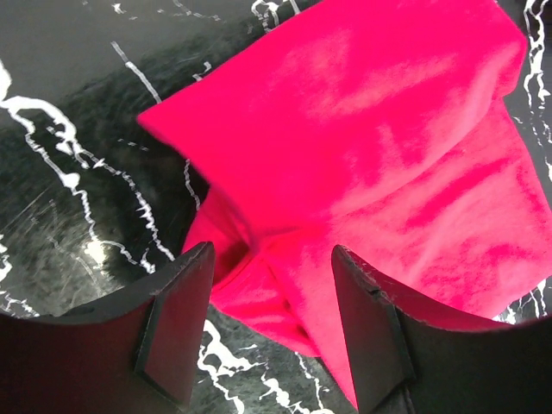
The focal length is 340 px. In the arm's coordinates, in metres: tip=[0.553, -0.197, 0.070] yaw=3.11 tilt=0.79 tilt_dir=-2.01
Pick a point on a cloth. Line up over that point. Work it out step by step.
Cloth: at (359, 131)
Going straight down, the gripper lands at: (262, 246)
Gap right in the picture ≈ 0.046 m
Gap up in the picture ≈ 0.055 m
Picture right, in the arm's axes = (cos(yaw), sin(yaw)) = (cos(3.11), sin(3.11)) = (-1.000, 0.032)
Picture up, in the arm's axes = (-sin(yaw), cos(yaw)) = (-0.032, -1.000)
Move = gap right * picture right + gap up * picture up = 0.046 * (-1.000, 0.032) + 0.055 * (-0.032, -1.000) = (-0.048, -0.054) m
Goal = tip + move = (0.553, -0.197) + (-0.048, -0.054) = (0.505, -0.251) m
Length of the move = sqrt((-0.048)^2 + (-0.054)^2) = 0.072 m
Lined up already (within 0.02 m)? 0.072 >= 0.02, so no
